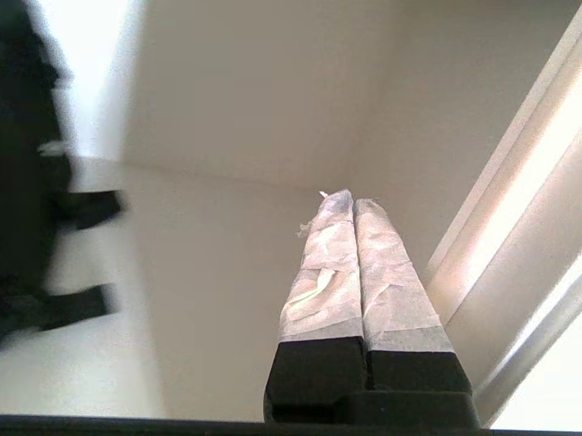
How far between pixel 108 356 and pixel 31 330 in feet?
0.221

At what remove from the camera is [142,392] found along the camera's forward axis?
13.05 inches

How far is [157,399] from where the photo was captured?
32.9 cm

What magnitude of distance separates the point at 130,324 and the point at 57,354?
2.48 inches

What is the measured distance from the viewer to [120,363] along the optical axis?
0.346 m

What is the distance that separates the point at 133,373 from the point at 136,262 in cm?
13.5

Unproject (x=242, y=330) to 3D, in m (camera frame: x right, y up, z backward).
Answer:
(-0.050, -0.116, -0.408)

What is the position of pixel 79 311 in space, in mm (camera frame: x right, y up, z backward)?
(-196, -87, -372)

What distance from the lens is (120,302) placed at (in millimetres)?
398

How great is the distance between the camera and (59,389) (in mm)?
313

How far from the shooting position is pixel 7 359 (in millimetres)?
320

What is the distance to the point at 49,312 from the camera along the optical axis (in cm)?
35.2

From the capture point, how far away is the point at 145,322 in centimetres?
38.8

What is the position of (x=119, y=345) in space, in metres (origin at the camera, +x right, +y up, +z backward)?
(-0.154, -0.115, -0.360)

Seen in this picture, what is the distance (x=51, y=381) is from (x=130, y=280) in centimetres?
12.4

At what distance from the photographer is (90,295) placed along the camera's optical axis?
1.271 feet
